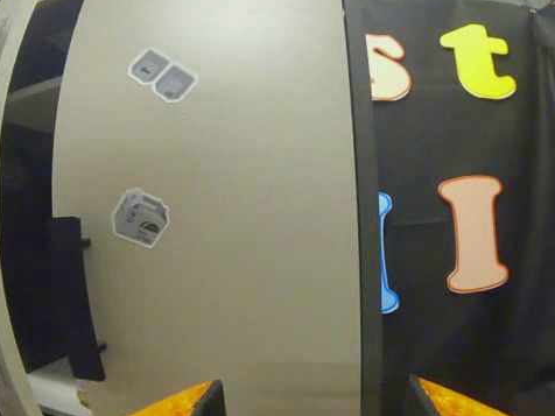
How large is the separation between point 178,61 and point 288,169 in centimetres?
14.6

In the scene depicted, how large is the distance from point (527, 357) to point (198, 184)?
895 millimetres

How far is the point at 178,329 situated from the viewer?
0.895ft

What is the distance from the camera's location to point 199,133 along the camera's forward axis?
0.925ft

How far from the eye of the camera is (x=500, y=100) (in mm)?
803

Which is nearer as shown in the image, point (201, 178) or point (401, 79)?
point (201, 178)

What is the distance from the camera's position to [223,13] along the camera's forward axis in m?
0.286

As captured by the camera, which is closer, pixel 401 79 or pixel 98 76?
pixel 98 76

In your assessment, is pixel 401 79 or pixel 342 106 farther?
pixel 401 79

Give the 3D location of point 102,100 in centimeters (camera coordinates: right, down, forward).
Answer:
(-15.7, -10.9, 29.0)

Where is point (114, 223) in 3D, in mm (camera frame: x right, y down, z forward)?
(-134, 12, 283)

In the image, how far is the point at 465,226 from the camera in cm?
77.9

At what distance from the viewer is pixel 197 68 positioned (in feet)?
0.935

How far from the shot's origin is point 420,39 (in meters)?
0.880

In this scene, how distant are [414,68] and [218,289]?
2.852 ft

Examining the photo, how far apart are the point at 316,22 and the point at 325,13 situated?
0.014 metres

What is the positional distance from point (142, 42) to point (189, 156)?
0.138 m

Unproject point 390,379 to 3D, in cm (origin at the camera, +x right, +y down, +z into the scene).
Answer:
(25.5, 45.0, 74.2)

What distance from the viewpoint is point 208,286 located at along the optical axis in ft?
0.897

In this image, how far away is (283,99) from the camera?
0.907 feet

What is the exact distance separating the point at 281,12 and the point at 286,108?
4.21 inches
